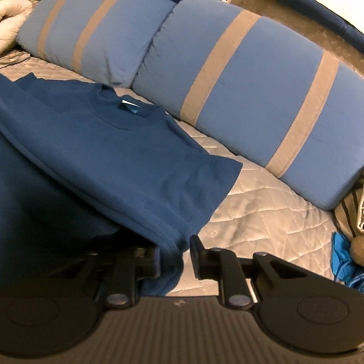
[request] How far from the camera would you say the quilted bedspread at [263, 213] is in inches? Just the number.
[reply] 12.3
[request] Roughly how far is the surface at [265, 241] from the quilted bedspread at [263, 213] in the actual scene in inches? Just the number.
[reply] 2.1
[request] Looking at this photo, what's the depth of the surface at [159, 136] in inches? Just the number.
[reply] 13.5
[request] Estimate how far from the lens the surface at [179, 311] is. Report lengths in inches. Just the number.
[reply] 2.0
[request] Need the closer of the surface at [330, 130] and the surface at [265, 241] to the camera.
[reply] surface at [265, 241]
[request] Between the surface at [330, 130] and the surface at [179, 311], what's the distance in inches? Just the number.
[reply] 17.4
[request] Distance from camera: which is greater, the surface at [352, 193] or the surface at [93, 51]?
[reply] surface at [93, 51]
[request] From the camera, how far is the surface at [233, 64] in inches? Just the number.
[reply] 15.0
